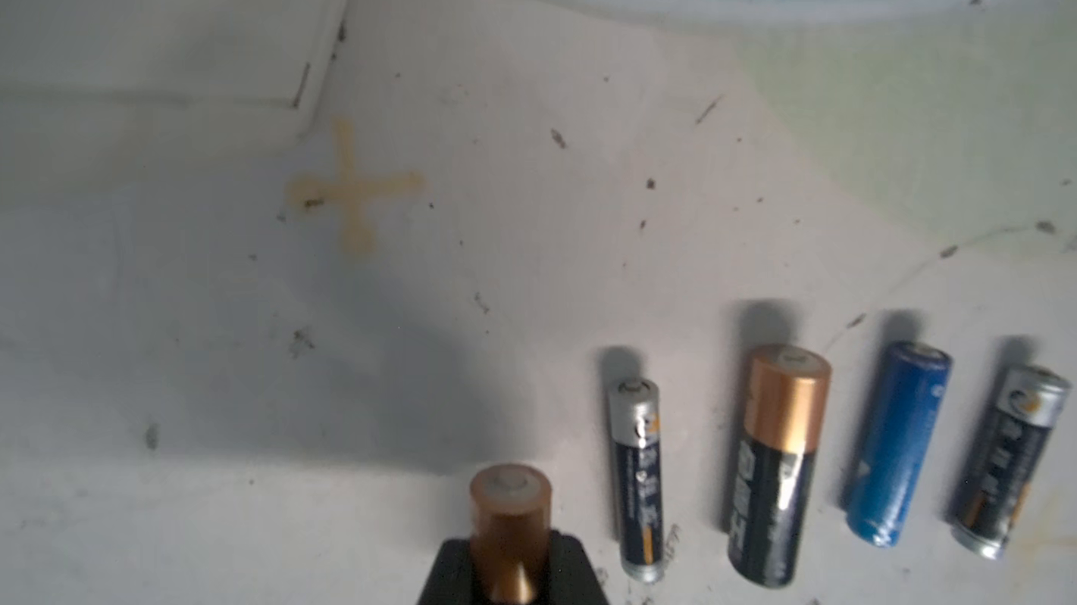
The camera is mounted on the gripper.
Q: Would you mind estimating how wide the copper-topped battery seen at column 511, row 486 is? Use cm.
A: 1.2 cm.
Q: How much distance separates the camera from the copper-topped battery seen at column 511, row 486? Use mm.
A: 86 mm.
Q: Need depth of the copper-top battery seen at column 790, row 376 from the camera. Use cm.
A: 9.7 cm.
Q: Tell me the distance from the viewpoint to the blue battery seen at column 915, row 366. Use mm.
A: 103 mm.
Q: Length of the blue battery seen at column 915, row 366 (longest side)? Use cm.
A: 4.4 cm.
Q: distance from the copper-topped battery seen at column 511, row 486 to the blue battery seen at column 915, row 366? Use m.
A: 0.085 m.
